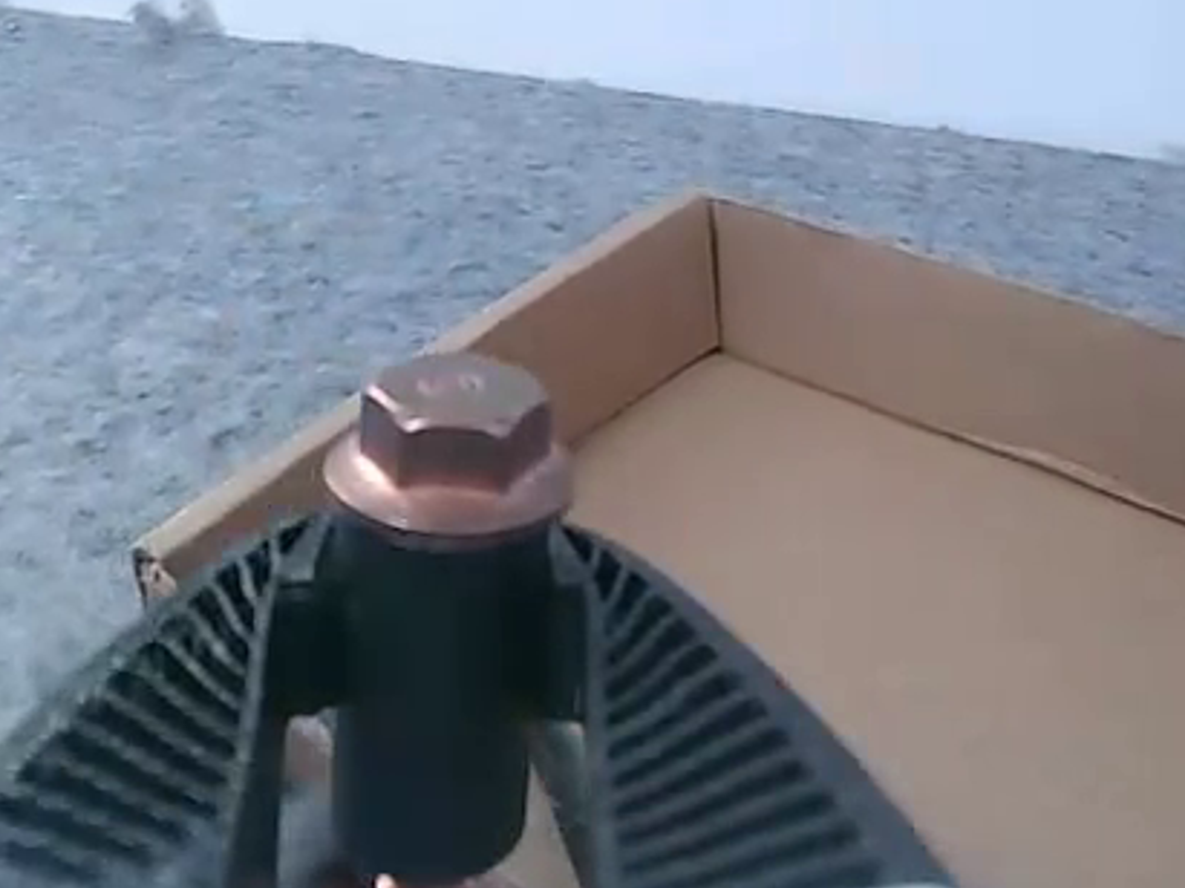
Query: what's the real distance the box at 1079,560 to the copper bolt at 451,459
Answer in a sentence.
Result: The actual distance between the box at 1079,560 and the copper bolt at 451,459 is close to 17.2 centimeters.
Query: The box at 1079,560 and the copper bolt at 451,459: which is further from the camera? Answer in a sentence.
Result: Between the box at 1079,560 and the copper bolt at 451,459, the object deeper in the scene is the box.
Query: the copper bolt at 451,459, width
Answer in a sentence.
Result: The copper bolt at 451,459 has a width of 2.1 centimeters.
